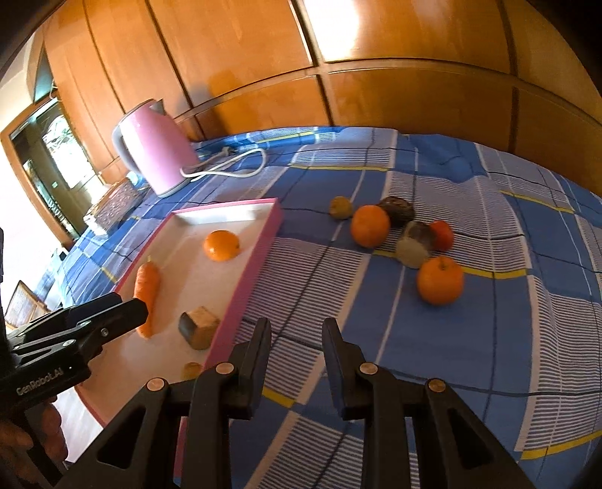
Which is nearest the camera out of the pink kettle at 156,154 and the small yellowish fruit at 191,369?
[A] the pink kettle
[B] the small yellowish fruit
B
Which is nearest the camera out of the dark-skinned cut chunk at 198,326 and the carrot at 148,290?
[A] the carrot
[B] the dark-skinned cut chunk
B
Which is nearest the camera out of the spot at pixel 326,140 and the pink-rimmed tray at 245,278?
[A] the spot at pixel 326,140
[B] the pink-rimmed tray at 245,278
B
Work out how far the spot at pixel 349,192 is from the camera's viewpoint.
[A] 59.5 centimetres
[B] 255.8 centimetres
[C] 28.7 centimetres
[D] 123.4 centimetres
C
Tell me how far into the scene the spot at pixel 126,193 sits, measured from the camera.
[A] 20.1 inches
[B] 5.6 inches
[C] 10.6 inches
A
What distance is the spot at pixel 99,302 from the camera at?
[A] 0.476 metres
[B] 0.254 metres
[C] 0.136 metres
C
